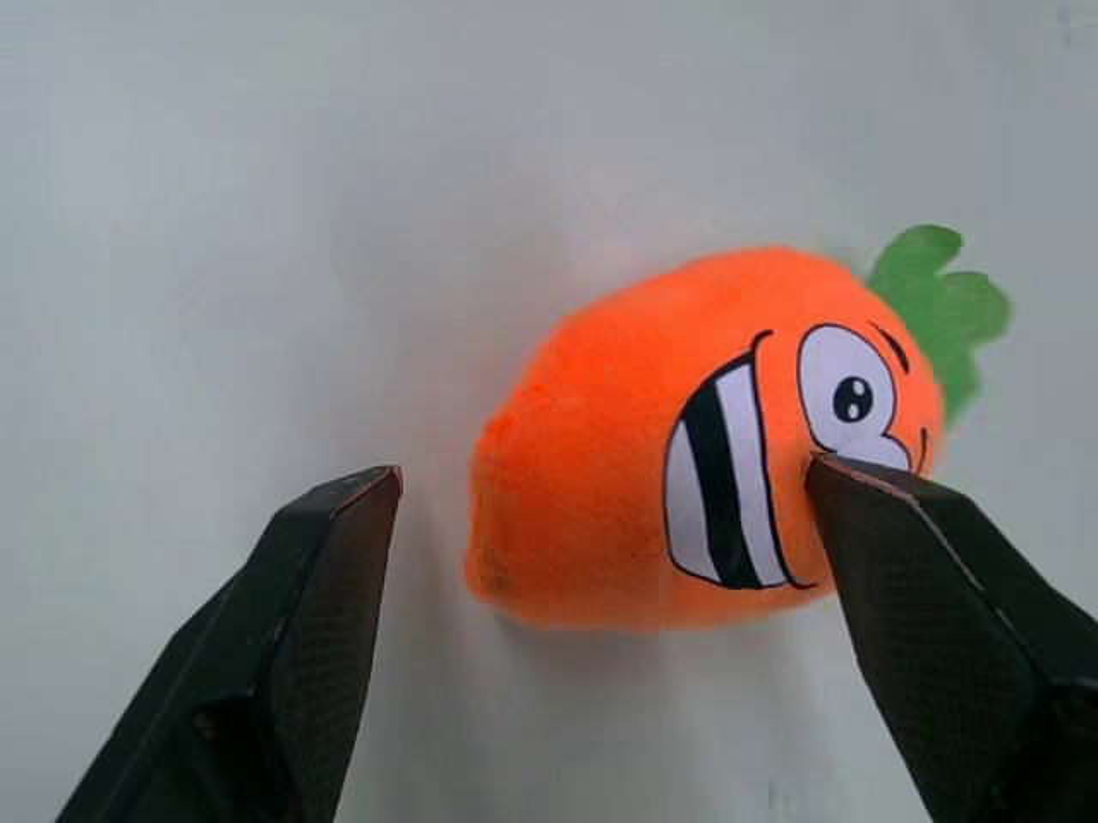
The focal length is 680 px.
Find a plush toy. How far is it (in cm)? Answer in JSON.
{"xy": [642, 462], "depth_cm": 10.2}
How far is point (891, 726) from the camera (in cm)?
8.0
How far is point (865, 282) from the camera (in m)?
0.156
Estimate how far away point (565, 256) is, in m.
0.141
